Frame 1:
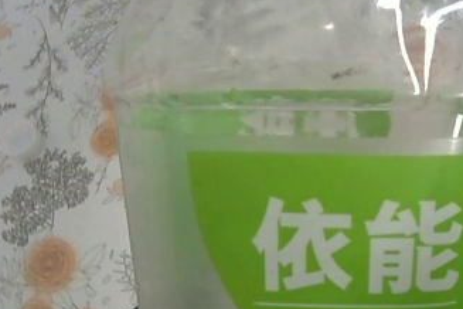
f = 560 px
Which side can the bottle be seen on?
Right.
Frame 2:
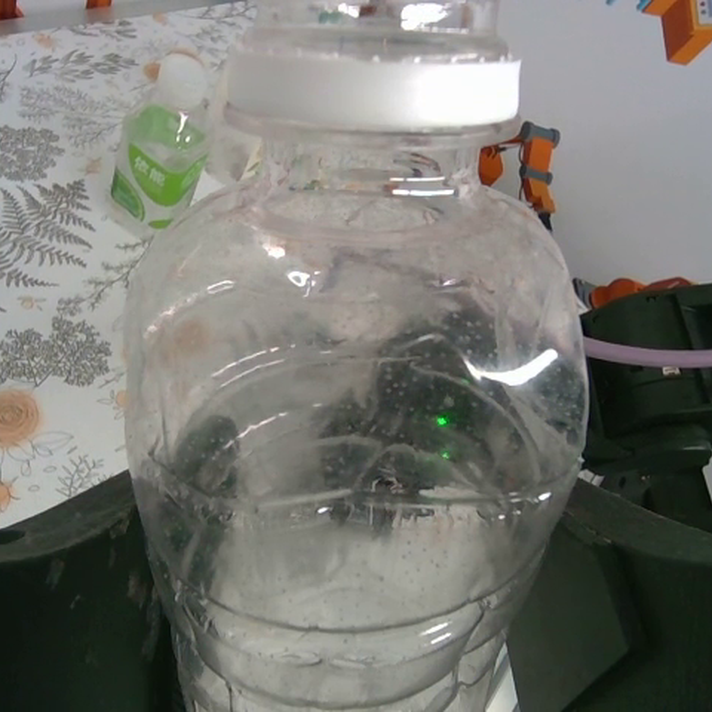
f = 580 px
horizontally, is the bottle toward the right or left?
Left.
